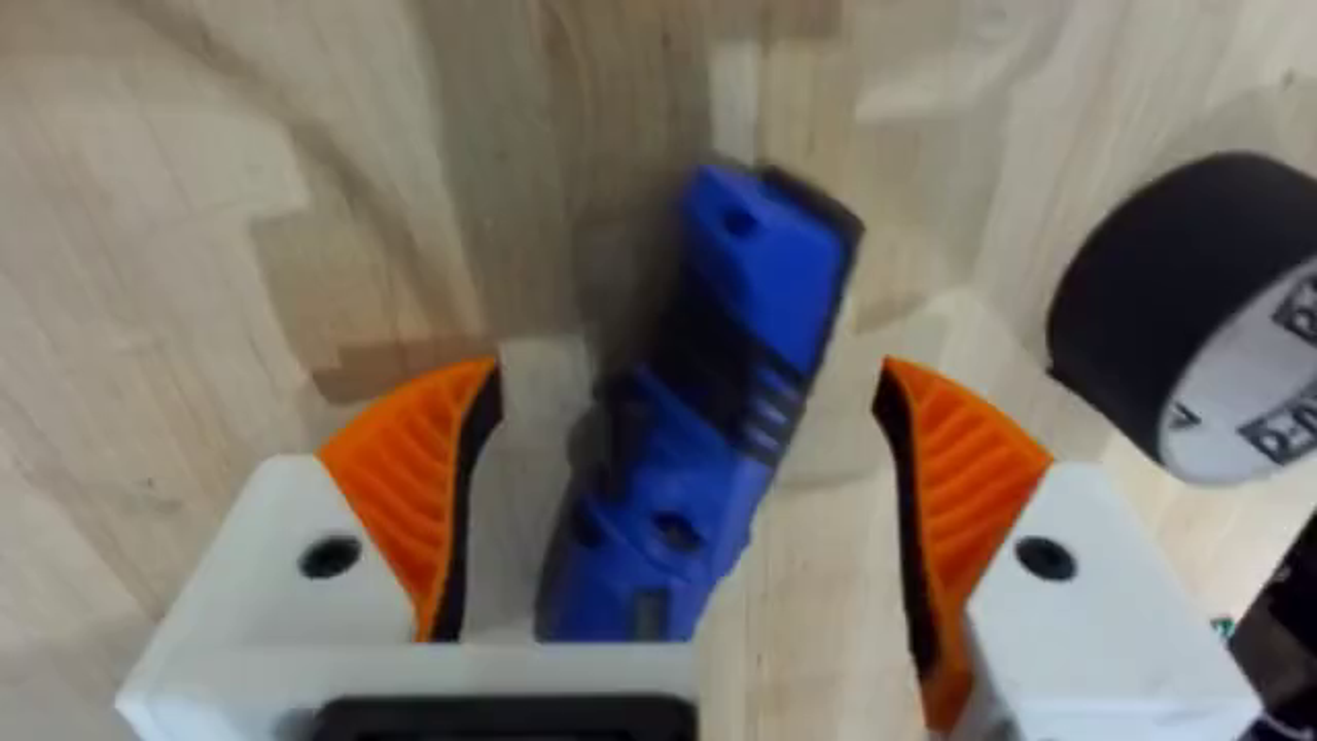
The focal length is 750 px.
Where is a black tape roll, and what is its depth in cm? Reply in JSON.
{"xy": [1194, 309], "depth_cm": 19.0}
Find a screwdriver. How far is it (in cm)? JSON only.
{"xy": [700, 392], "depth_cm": 17.9}
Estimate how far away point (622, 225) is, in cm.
18.4
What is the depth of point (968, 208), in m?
0.206
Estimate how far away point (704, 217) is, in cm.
15.8
